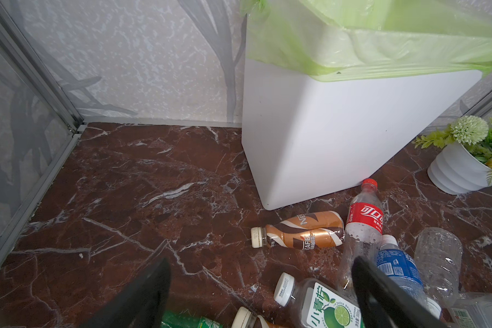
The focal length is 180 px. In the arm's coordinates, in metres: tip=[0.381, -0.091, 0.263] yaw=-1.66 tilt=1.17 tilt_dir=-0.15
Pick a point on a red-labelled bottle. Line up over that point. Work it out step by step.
Red-labelled bottle: at (364, 225)
Going straight down, the gripper lands at: (233, 310)
Gap right in the image ≈ 0.223 m
Gap up in the image ≈ 0.112 m
Image right, in the arm's axes = (cos(yaw), sin(yaw)) = (cos(-1.66), sin(-1.66)) = (-0.089, -0.996)
Image up, in the arm's axes = (-sin(yaw), cos(yaw)) = (0.996, -0.089)
Move = gap right × image right + gap up × image up = 0.223 × (-0.089, -0.996) + 0.112 × (0.996, -0.089) = (0.092, -0.232) m
Target = tip + move = (0.381, -0.091) + (0.092, -0.232) = (0.473, -0.323) m
Length of the move = √(0.092² + (-0.232)²) = 0.250 m
Lined up to begin with (within 0.02 m)? 0.250 ≥ 0.02, so no
